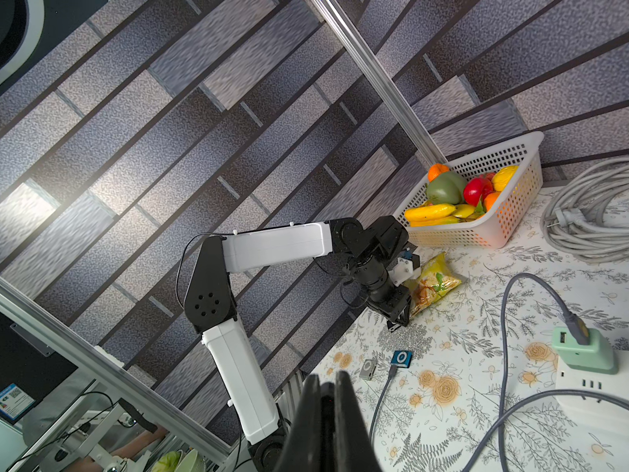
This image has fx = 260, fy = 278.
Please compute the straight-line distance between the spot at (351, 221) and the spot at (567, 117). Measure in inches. About 17.7 in
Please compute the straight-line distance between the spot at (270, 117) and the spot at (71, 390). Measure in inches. About 33.4 in
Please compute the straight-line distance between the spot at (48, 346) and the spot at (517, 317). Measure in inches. About 41.4 in
